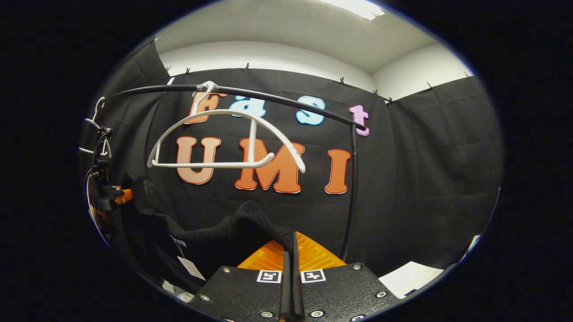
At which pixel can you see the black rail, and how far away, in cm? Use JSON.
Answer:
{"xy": [277, 99], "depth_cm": 28.7}

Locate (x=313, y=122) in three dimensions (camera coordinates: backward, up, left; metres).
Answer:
(-0.893, 0.311, -0.171)

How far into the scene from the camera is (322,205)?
821mm

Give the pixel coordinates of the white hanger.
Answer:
(224, 143)

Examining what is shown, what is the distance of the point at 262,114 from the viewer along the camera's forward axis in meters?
0.858

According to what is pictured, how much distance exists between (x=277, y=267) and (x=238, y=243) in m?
0.084

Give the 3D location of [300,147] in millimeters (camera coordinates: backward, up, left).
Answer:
(-836, 111, -77)

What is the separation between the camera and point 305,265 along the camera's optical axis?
0.246ft

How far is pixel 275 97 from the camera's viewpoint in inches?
11.13

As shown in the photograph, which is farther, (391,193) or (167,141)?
(391,193)

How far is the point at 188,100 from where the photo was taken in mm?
757

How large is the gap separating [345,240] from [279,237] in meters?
0.341

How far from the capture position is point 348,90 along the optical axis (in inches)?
38.78

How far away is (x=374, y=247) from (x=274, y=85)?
1715 millimetres

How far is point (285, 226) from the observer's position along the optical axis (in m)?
0.765

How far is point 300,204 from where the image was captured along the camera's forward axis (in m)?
0.798

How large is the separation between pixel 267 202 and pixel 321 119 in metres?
0.695

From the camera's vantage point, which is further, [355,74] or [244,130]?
[355,74]

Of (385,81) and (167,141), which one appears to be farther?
(385,81)
